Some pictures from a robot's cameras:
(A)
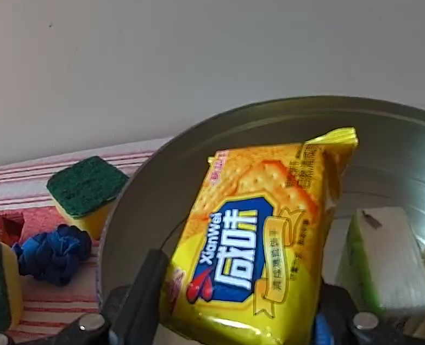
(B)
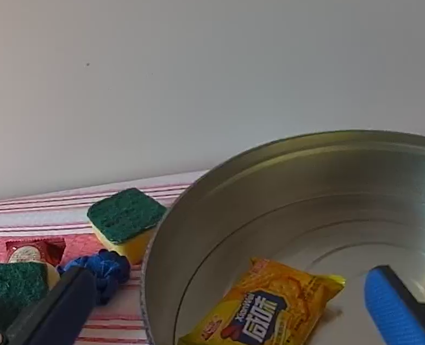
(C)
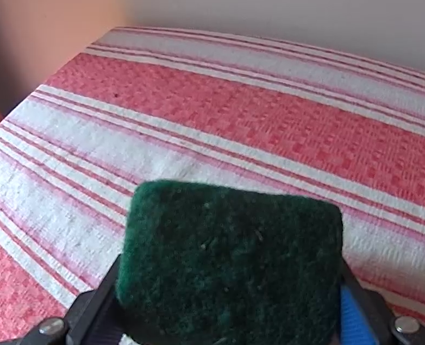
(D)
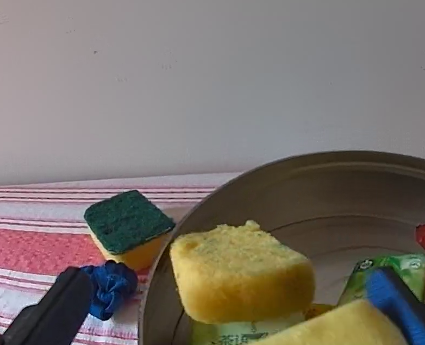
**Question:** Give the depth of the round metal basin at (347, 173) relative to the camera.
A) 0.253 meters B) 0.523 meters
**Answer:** A)

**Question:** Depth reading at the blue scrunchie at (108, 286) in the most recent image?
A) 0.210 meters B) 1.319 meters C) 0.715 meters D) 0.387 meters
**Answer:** A)

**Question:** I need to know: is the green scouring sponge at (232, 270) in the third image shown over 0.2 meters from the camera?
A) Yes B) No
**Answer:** B)

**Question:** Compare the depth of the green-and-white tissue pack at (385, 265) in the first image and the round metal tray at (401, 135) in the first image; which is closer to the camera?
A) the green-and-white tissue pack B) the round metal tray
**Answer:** A)

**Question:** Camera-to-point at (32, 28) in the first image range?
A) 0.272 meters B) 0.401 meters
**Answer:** A)

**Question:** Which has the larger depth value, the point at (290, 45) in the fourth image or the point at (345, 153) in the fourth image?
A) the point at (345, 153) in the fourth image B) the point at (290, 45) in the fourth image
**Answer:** B)

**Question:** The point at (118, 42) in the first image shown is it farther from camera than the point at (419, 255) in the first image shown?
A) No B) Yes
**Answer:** B)

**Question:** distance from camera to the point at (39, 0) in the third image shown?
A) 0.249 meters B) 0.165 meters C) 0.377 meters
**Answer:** C)

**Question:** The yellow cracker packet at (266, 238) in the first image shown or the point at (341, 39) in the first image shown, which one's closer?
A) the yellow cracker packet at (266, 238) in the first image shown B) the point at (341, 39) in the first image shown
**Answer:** A)

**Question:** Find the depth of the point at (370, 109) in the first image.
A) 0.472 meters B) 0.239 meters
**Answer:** B)

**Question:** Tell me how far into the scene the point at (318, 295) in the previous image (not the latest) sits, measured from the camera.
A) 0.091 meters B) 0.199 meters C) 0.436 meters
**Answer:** A)

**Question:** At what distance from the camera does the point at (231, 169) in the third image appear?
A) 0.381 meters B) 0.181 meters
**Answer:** B)

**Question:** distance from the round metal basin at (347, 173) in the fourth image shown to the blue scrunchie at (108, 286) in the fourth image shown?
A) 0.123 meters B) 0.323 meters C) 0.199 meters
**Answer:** C)

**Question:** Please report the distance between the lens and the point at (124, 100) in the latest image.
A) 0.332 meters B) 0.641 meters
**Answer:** A)

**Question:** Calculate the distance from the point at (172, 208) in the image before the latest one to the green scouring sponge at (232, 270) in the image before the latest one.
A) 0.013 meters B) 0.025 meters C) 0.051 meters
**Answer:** B)

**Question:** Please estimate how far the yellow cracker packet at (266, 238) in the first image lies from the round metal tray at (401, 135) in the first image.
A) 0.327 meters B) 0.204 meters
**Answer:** B)

